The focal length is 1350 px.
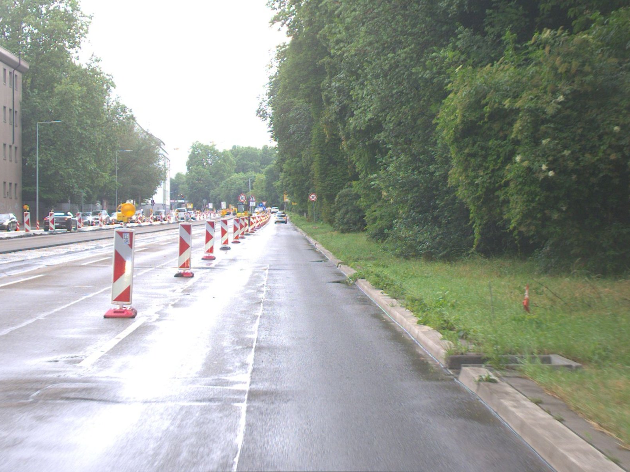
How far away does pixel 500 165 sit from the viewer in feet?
85.1

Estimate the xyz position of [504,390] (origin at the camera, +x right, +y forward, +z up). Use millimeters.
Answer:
(1503, 10730, -1222)

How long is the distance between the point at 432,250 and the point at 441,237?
2.75 ft

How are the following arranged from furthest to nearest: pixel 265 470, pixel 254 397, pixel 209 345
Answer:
pixel 209 345, pixel 254 397, pixel 265 470

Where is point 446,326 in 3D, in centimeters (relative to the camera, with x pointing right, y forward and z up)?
(154, 1584, -105)

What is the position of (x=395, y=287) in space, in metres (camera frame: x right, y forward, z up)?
(1.44, 24.15, -0.92)

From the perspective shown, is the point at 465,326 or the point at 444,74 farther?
the point at 444,74

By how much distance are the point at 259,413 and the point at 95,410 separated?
1.26 m

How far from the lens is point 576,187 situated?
2482 cm

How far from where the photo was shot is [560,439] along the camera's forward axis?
853 centimetres

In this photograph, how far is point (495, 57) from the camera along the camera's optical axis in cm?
3126

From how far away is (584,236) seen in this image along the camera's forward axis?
2510 cm

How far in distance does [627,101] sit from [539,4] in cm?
848

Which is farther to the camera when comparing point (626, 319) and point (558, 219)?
point (558, 219)

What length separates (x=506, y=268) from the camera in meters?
28.7

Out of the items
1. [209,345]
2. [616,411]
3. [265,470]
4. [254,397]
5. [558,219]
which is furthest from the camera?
[558,219]

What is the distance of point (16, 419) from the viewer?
969 cm

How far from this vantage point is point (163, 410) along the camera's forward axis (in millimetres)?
10267

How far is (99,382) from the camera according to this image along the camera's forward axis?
11813 mm

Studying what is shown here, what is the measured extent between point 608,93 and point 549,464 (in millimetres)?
18334

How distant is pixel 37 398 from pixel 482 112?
54.6 ft

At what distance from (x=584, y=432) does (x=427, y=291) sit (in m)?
12.3
